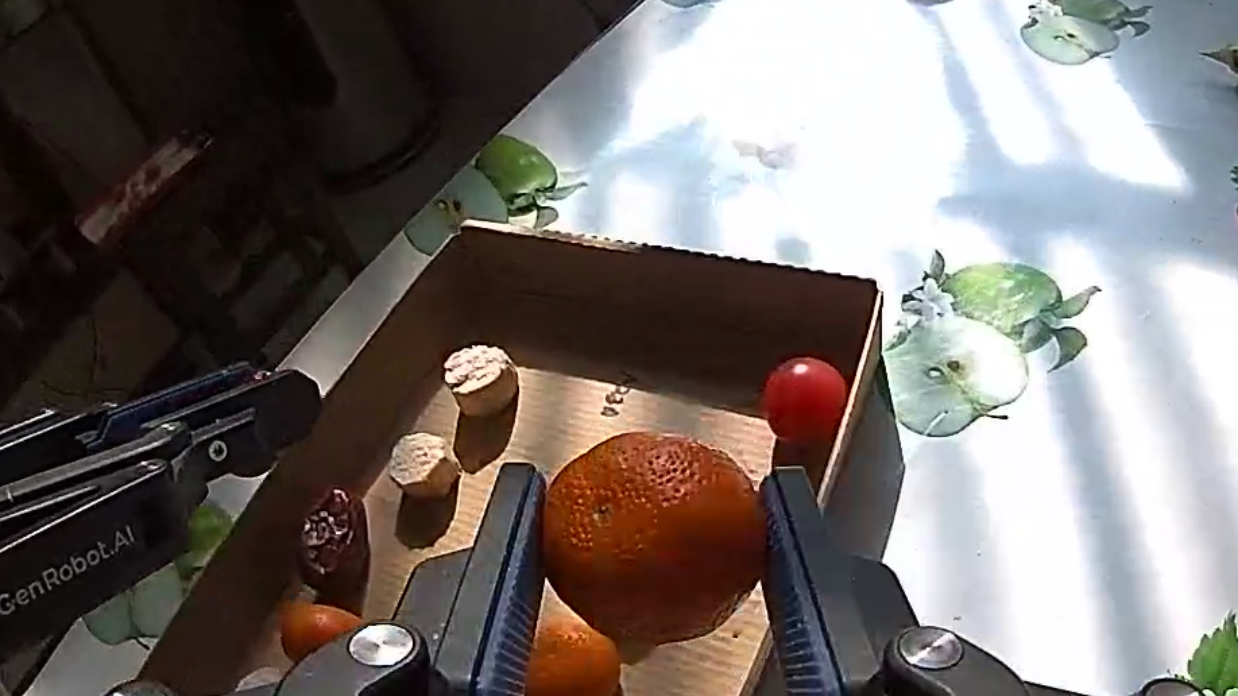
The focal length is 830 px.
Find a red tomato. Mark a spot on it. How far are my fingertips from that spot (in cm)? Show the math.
Where the fingertips would meet: pixel (651, 502), depth: about 12.9 cm
Red tomato: pixel (803, 398), depth: about 28.1 cm
Forward = object depth - fingertip depth = 28.1 - 12.9 = 15.2 cm
Right of the fingertips: about 5.4 cm
Down from the fingertips: about 0.7 cm
Distance = sqrt(forward^2 + right^2 + down^2) = sqrt(15.2^2 + 5.4^2 + 0.7^2) = 16.1 cm
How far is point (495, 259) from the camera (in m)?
0.386
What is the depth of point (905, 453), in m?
0.282
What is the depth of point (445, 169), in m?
1.983
